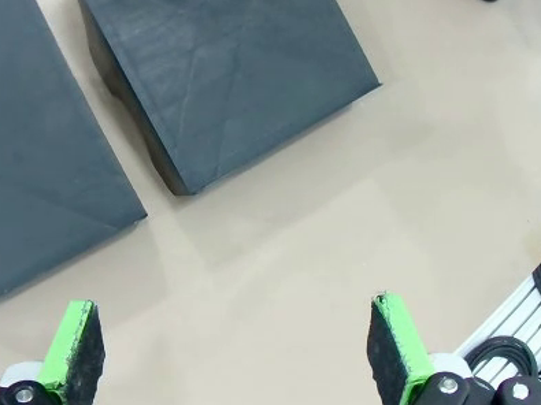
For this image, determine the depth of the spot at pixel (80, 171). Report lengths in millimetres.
Around 370 mm.
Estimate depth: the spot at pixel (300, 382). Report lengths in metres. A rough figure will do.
Around 0.45 m.
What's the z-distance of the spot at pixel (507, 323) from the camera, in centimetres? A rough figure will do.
Around 68 cm.
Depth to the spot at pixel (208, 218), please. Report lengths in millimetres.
Around 462 mm.
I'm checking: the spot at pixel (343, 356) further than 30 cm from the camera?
Yep.
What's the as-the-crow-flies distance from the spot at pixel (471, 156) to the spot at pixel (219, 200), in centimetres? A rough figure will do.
Around 29 cm.
